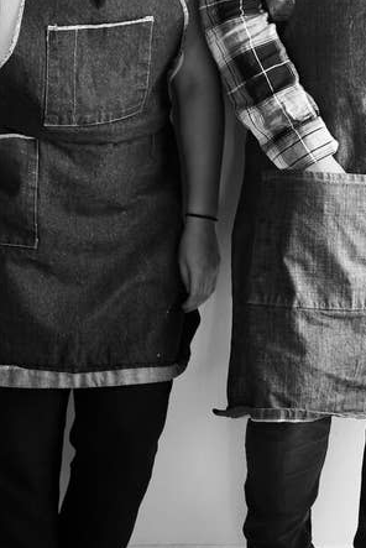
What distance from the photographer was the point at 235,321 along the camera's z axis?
1.83 meters

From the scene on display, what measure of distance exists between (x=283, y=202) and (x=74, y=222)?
13.0 inches

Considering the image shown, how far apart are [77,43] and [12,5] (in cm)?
12

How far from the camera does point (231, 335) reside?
1864 millimetres

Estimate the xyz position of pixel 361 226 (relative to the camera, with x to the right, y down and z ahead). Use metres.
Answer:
(0.28, -0.07, 1.72)

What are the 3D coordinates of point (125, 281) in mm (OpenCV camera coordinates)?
(-93, 11, 1811)

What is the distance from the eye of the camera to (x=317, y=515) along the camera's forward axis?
7.16 ft

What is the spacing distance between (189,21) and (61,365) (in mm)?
589

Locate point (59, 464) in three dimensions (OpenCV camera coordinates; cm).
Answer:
(-21, 32, 196)

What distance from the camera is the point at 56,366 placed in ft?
5.96

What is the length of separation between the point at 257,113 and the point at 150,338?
413 mm

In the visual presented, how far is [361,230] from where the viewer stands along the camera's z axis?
1.72m

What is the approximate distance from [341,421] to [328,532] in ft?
0.75

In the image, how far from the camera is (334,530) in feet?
7.19

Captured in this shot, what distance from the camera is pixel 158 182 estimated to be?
1819mm

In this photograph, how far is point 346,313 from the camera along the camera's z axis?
1.76m

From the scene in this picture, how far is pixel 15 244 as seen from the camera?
176 centimetres

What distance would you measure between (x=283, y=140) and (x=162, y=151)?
0.22 m
